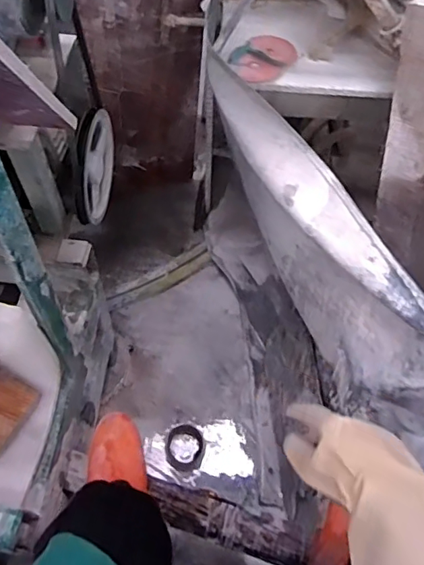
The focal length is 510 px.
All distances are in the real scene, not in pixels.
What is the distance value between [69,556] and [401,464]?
0.929 feet

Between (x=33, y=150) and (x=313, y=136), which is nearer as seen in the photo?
(x=33, y=150)

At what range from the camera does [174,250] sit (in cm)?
143.5

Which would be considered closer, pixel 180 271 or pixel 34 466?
pixel 34 466

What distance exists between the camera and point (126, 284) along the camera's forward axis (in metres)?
1.32

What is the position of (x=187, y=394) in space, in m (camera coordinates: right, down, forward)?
(-0.061, 0.256, 1.219)

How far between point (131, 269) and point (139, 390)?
0.34 m

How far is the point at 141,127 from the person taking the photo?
126.7 centimetres

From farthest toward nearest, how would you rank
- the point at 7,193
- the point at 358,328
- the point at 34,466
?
the point at 358,328, the point at 34,466, the point at 7,193

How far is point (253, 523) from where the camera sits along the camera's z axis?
0.83m

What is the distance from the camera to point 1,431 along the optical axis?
779 mm

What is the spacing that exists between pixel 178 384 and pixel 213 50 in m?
0.76

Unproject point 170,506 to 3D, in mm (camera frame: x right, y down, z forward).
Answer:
(-68, 351, 851)

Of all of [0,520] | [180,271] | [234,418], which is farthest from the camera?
[180,271]

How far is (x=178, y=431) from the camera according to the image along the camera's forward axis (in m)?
1.18

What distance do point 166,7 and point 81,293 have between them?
0.58 metres

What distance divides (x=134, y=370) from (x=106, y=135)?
1.939ft

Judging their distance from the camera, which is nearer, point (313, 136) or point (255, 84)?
point (255, 84)

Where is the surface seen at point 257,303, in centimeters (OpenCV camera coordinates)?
(11.3, 5.1, 132.6)

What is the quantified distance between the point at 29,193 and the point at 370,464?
596mm

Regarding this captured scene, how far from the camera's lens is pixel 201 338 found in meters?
1.30

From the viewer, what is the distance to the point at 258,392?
125.2 cm

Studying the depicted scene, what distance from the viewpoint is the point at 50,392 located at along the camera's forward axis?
82.4 cm
